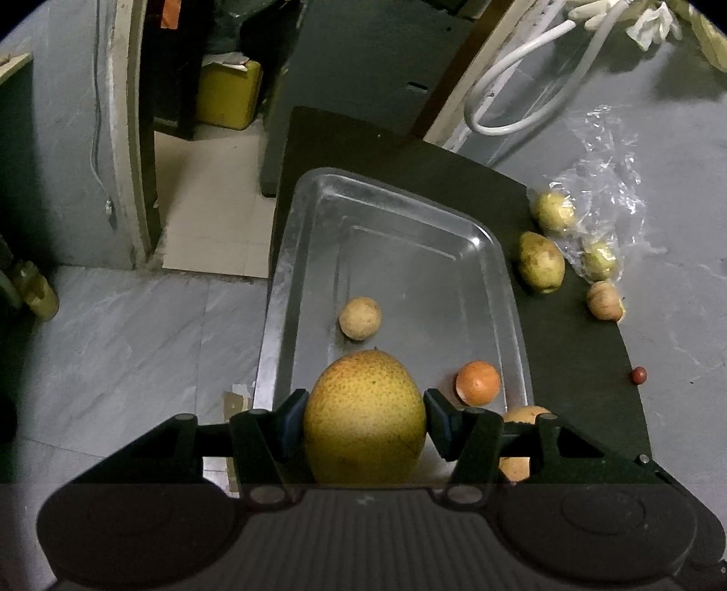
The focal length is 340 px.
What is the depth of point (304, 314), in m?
0.221
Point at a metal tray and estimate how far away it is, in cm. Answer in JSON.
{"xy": [409, 272], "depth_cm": 27.8}
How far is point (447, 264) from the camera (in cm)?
30.1
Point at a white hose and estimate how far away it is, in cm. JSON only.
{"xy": [506, 63], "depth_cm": 39.7}
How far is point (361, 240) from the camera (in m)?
0.274
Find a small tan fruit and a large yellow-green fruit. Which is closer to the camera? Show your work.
Small tan fruit: at (359, 319), depth ≈ 21.0 cm
Large yellow-green fruit: at (363, 419), depth ≈ 12.2 cm
Depths: 12.2 < 21.0
Closer to the camera: large yellow-green fruit
